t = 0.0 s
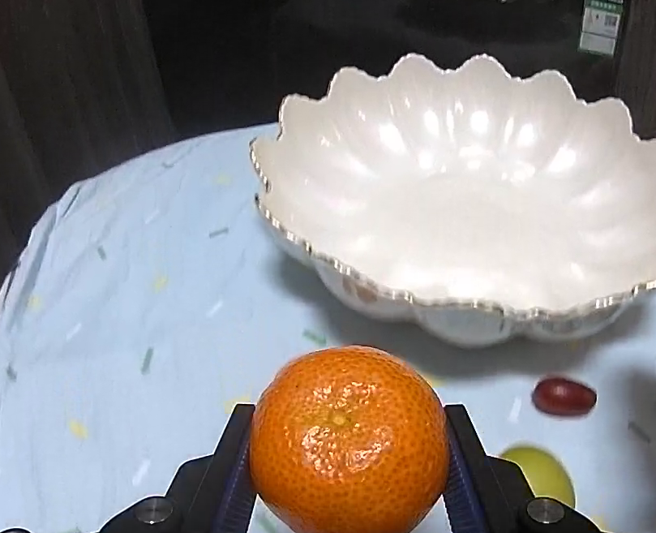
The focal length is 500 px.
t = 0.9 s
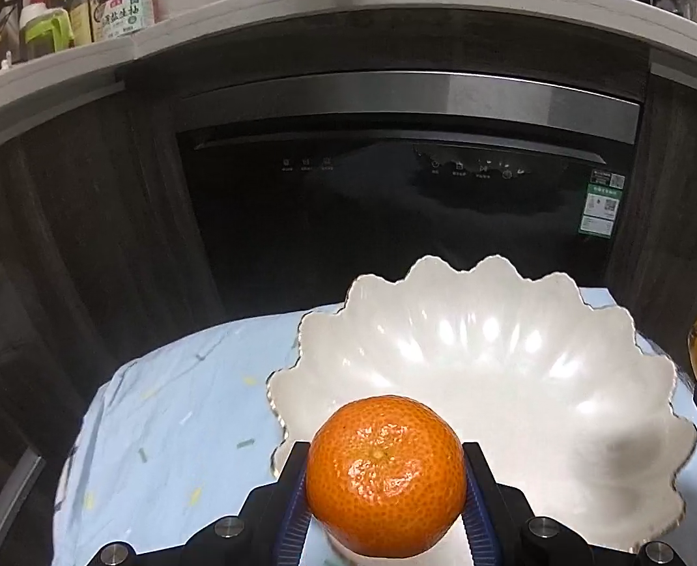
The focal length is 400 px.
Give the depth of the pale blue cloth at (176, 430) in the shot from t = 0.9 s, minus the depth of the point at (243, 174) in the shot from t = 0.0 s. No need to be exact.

-11cm

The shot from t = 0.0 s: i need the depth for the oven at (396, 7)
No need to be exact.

50cm

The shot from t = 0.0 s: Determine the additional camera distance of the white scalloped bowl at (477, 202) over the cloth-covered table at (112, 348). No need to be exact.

7cm

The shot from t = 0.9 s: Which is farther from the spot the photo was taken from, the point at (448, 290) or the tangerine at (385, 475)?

The point at (448, 290)

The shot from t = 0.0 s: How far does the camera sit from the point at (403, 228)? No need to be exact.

33cm

